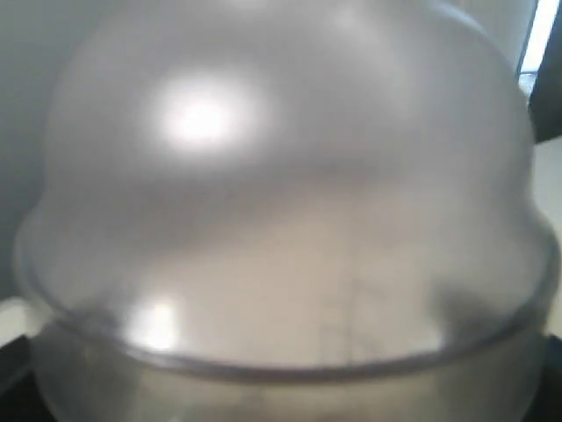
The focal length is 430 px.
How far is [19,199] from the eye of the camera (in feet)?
2.605

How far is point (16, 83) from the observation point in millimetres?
715
